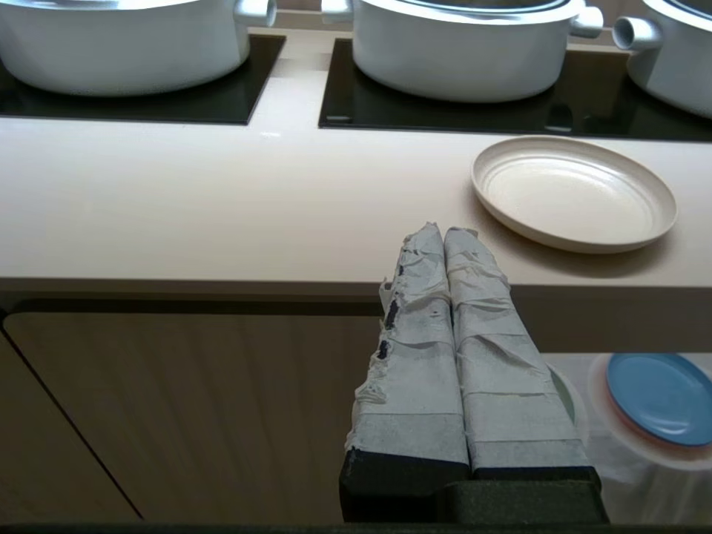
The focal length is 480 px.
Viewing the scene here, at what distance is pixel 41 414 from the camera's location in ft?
1.70

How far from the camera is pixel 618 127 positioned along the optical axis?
61.7 centimetres

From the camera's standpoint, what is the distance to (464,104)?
2.148 feet

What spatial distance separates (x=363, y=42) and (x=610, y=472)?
735mm

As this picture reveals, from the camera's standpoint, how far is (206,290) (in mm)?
395

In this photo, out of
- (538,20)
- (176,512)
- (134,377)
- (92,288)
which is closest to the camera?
(92,288)

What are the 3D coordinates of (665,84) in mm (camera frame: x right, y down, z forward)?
(444, -263, 651)

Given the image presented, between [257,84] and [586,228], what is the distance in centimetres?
48.7

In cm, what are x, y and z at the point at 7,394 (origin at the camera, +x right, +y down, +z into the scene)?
(-33.3, 12.3, 49.3)

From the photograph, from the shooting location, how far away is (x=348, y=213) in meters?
0.46

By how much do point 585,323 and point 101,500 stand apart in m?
0.65

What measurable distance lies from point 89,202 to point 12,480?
15.24 inches

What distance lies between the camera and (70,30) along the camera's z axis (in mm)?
579

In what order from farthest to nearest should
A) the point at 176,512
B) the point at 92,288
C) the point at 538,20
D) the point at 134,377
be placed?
the point at 176,512, the point at 538,20, the point at 134,377, the point at 92,288

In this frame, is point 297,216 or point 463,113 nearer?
point 297,216

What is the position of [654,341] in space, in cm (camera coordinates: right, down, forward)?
(28.4, 7.1, 43.1)

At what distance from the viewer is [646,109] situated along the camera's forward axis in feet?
2.16

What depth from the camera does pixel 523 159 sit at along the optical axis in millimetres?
527

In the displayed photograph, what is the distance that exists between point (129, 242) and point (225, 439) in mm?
244

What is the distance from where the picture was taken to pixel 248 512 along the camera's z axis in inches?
27.09

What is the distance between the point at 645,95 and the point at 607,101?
0.255ft

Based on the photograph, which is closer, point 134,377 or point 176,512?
point 134,377

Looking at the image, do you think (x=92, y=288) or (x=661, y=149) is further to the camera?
(x=661, y=149)
